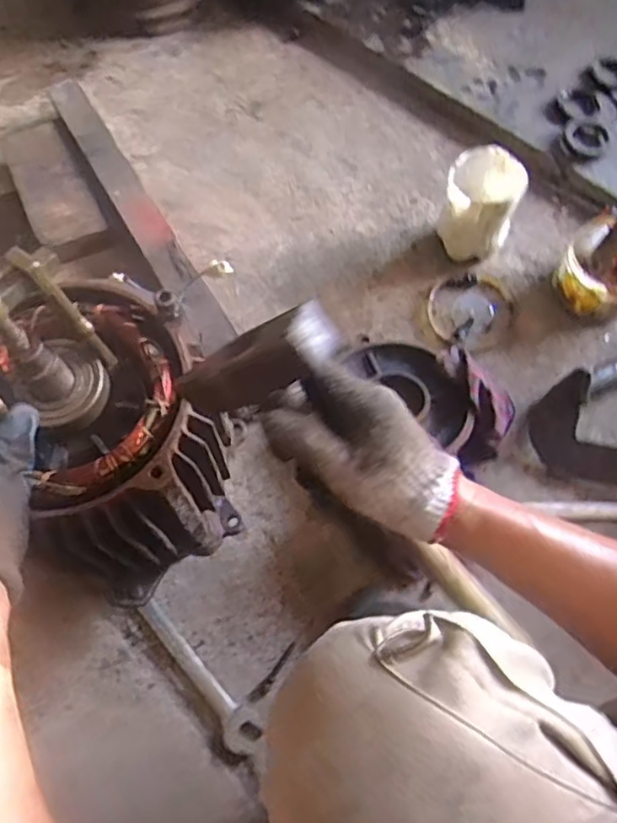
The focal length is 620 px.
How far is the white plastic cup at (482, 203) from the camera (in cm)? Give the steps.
Endpoints: (500, 146), (451, 260)
Real size ≈ 16.5 cm
Size in the image = sqrt((500 - 451)^2 + (260 - 146)^2) = 124 px
Depth = focal length * real size / size in the image = 620 * 16.5 / 124 = 82.5 cm
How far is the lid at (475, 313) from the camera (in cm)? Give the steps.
Endpoints: (426, 313), (513, 313)
Real size ≈ 11.7 cm
Size in the image = 513 - 426 = 87 px
Depth = focal length * real size / size in the image = 620 * 11.7 / 87 = 83.4 cm
